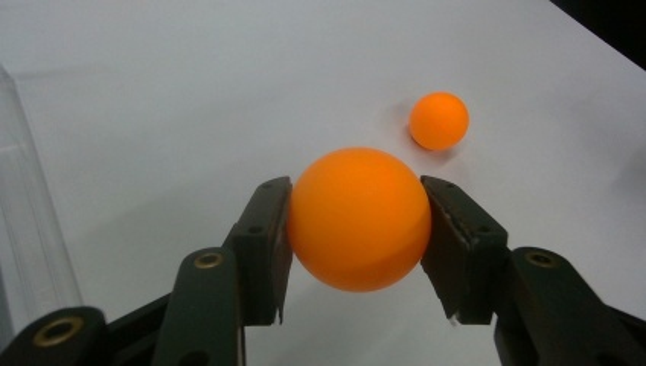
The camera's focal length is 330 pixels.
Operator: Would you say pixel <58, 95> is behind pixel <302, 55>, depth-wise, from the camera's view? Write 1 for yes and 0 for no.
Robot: 0
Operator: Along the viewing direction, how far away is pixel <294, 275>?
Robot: 17.0 centimeters
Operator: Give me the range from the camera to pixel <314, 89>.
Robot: 24.5 centimeters
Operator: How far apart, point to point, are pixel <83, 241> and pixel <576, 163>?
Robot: 35.3 centimeters
